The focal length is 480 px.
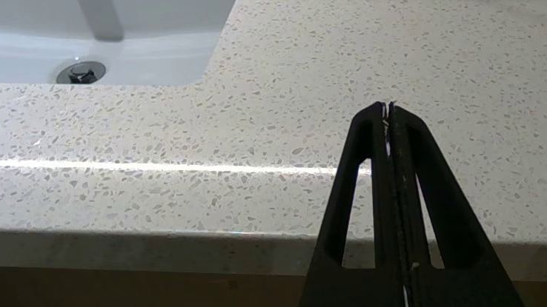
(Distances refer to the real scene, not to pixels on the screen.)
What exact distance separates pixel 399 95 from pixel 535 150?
0.283 ft

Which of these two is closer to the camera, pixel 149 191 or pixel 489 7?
pixel 149 191

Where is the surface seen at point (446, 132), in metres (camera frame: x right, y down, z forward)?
(0.098, -0.012, 0.258)

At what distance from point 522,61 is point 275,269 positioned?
0.688 feet

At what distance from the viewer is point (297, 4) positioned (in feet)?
1.274

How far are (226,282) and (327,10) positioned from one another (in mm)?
224

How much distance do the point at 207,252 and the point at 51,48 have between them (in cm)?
47.4

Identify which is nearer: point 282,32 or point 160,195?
point 160,195

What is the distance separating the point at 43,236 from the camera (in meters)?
0.250

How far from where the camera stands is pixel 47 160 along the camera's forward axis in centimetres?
28.5

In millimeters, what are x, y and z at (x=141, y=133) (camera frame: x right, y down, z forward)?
(-75, -12, 293)

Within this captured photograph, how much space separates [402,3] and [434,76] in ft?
0.340

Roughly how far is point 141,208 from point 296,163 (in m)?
0.080

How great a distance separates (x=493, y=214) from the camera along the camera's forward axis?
0.214 m

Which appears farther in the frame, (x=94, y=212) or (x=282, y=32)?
(x=282, y=32)

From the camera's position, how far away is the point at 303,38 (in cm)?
34.9

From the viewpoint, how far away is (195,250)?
24.1 cm

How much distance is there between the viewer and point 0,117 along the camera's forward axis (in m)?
0.324

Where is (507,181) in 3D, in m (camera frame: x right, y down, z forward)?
(0.118, 0.015, 0.227)

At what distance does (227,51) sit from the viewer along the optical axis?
0.350m

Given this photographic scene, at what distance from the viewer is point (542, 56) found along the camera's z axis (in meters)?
0.297
